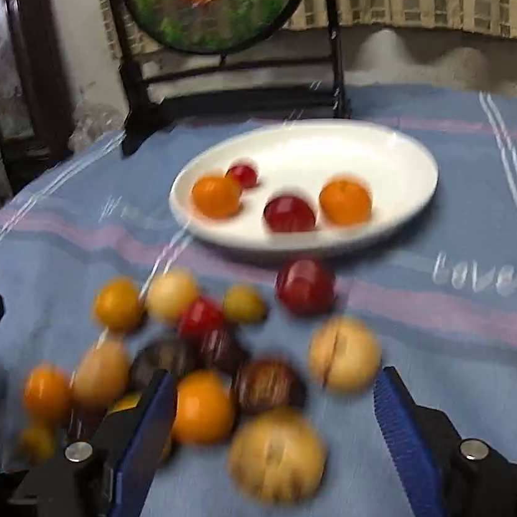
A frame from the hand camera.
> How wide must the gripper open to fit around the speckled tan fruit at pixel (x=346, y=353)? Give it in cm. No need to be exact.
4 cm
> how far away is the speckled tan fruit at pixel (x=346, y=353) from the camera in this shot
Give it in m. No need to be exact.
0.20 m
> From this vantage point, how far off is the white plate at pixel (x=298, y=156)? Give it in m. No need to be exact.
0.43 m
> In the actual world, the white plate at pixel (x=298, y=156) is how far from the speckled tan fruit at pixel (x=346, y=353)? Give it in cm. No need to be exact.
29 cm
